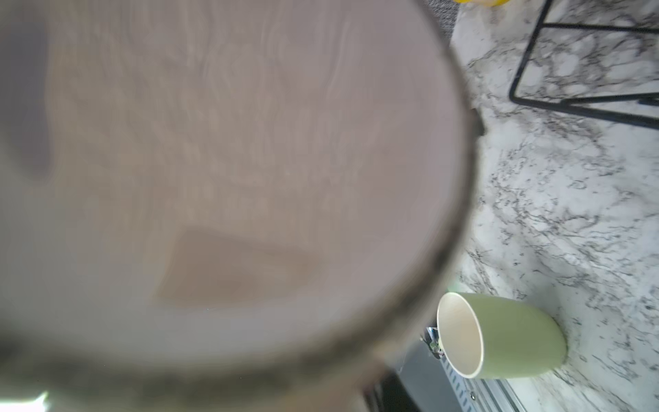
Relative to the camera, the spot at (x=484, y=116) sits at a depth of 40.1 centimeters.
Straight-line distance, the spot at (x=484, y=116) to the spot at (x=540, y=396): 37.9 centimeters.
The spot at (x=528, y=70) and the spot at (x=587, y=168) sit about 15.8 centimeters from each other.
The real-world distance between the spot at (x=535, y=236) and the spot at (x=502, y=377) is approximately 16.5 centimeters.
The spot at (x=515, y=170) has a depth from the camera of 33.4 centimeters.
In camera coordinates, the spot at (x=502, y=377) has a depth of 24.7 centimeters.
Looking at the spot at (x=587, y=168) and the spot at (x=535, y=236), what sits nearer the lens is the spot at (x=587, y=168).
